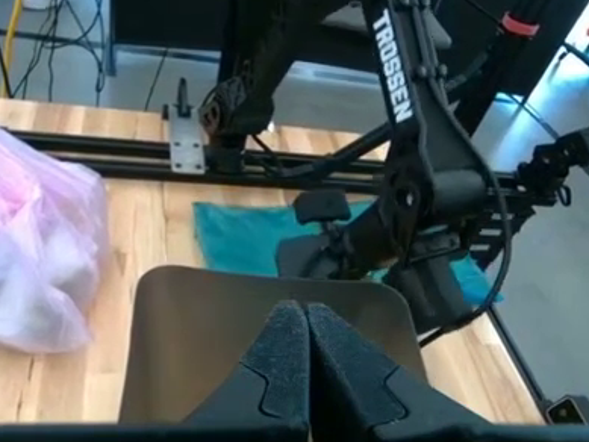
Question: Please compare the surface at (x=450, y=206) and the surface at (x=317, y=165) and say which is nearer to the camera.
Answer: The surface at (x=450, y=206)

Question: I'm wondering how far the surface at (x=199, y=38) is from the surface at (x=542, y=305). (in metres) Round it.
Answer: 2.0 m

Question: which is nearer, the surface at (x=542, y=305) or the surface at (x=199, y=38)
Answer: The surface at (x=542, y=305)

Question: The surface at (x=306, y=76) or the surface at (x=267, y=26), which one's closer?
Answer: The surface at (x=267, y=26)

